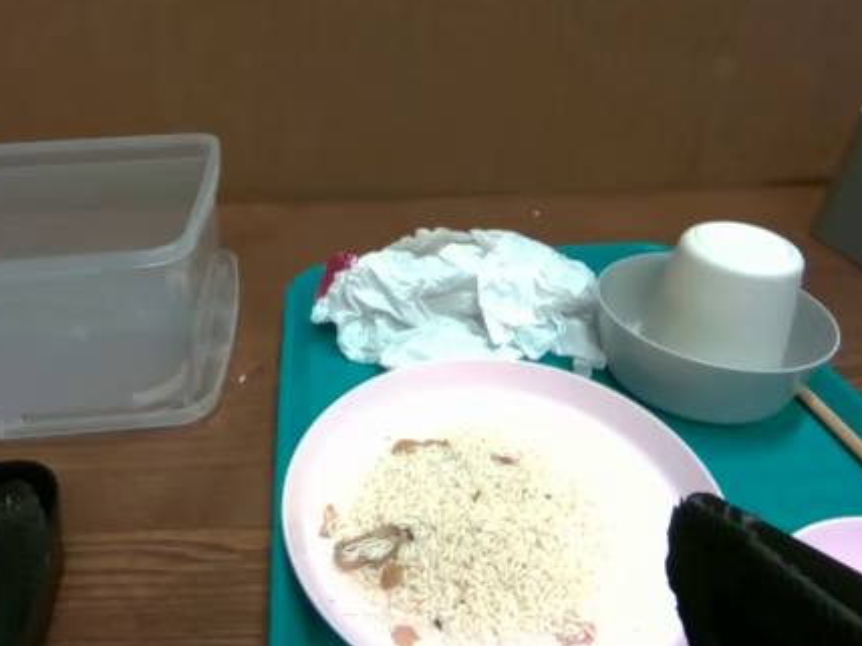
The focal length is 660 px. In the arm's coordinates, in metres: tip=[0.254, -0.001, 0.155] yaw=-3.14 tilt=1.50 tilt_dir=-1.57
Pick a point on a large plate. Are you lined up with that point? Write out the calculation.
Large plate: pixel (502, 508)
Going straight down, the gripper lands: below the image
Gap right in the image ≈ 0.062 m
Gap up in the image ≈ 0.136 m
Image right, in the arm's axes = (cos(yaw), sin(yaw)) = (cos(-3.14), sin(-3.14)) = (-1.000, -0.002)
Image up, in the arm's axes = (-sin(yaw), cos(yaw)) = (0.002, -1.000)
Move = gap right * image right + gap up * image up = 0.062 * (-1.000, -0.002) + 0.136 * (0.002, -1.000) = (-0.062, -0.136) m
Target = tip + move = (0.254, -0.001) + (-0.062, -0.136) = (0.192, -0.137) m
Length of the move = sqrt((-0.062)^2 + (-0.136)^2) = 0.149 m
Lined up (within 0.02 m)? 0.149 >= 0.02, so no
